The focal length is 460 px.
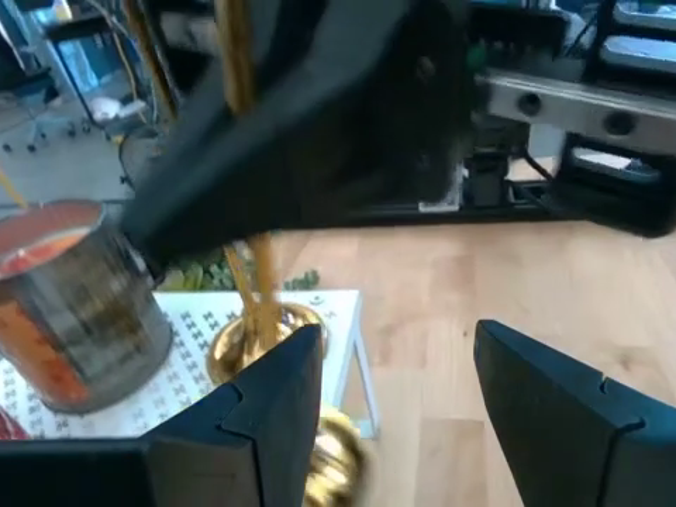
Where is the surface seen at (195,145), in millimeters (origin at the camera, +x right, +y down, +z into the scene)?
(-29, -22, 94)

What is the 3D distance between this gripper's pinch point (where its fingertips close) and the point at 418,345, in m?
0.317

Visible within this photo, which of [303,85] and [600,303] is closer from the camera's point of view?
[303,85]

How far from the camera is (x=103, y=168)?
11.087 ft

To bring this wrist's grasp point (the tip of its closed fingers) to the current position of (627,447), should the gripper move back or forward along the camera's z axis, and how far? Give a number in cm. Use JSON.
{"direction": "back", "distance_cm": 5.5}

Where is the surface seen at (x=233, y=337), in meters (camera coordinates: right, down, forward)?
(-0.057, 0.045, 0.248)

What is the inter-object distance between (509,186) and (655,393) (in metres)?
0.293

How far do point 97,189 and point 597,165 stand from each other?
11.155 ft

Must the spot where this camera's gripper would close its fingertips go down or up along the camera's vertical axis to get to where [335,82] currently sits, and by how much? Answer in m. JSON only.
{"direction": "up", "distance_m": 0.056}

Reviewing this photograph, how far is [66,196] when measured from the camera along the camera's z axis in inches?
120.70

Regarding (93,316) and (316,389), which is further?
(93,316)

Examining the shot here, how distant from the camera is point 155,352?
250 millimetres

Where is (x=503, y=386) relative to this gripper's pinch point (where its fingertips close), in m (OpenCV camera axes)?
(0.019, 0.006, -0.021)

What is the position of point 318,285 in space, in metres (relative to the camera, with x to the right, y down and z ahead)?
(-0.021, 0.036, 0.512)

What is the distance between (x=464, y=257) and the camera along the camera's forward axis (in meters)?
0.508

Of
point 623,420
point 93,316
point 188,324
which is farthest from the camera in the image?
point 188,324

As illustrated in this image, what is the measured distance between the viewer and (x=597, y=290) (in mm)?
428

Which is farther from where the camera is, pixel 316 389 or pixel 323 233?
pixel 323 233

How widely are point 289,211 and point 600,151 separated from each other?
80mm

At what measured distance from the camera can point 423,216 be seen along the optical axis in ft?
1.871

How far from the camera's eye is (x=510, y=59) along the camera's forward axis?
0.109 m

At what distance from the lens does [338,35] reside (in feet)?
0.326

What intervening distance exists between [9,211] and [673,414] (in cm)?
369.1

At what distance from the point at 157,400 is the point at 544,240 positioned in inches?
17.07

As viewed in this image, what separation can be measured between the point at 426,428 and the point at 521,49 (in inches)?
11.74

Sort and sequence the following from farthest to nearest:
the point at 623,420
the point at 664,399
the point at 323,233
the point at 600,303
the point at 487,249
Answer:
the point at 323,233
the point at 487,249
the point at 600,303
the point at 664,399
the point at 623,420

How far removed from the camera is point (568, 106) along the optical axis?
0.103 metres
